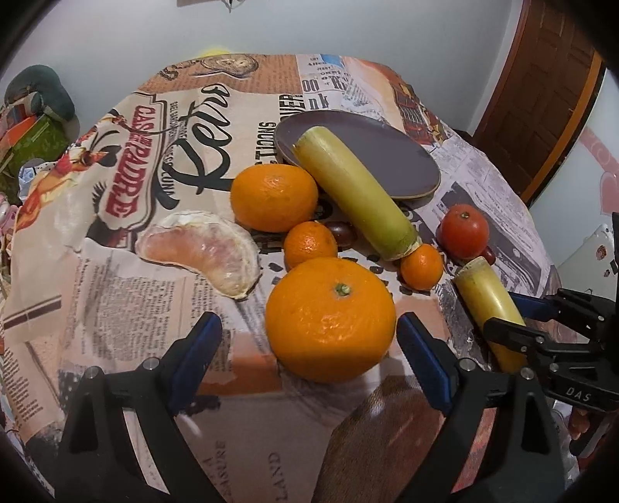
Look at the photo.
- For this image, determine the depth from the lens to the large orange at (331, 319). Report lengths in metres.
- 0.097 metres.
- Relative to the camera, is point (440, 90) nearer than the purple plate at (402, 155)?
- No.
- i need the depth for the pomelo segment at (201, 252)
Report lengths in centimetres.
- 15.2 centimetres.
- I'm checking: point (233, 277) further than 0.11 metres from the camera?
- Yes.
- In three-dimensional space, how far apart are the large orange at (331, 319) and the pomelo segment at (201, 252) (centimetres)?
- 10.4 centimetres.
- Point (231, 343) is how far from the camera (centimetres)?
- 12.7 centimetres.
